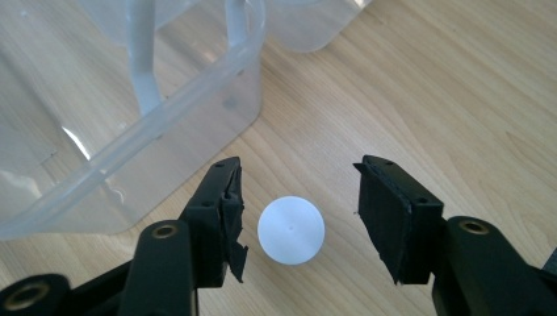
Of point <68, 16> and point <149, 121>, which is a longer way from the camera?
Point <68, 16>

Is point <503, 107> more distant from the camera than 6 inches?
Yes

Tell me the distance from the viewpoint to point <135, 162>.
Around 6.4 inches

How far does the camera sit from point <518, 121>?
Around 10.0 inches

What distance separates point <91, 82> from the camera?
Around 10.0 inches

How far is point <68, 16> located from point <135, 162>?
Around 8.6 inches

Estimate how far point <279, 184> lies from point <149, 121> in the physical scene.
Around 4.7 inches

